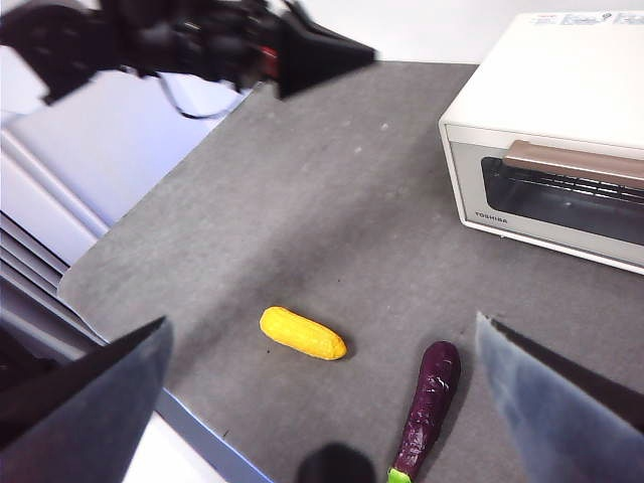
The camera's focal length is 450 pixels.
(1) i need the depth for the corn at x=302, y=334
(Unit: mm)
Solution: 572 millimeters
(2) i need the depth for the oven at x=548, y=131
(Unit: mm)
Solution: 417 millimeters
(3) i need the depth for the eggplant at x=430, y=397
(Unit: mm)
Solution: 468 millimeters
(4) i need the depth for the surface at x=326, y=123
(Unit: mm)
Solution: 915 millimeters
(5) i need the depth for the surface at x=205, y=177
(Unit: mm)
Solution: 944 millimeters
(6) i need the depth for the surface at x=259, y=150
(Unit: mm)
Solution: 939 millimeters
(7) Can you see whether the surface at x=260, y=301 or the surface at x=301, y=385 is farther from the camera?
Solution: the surface at x=260, y=301
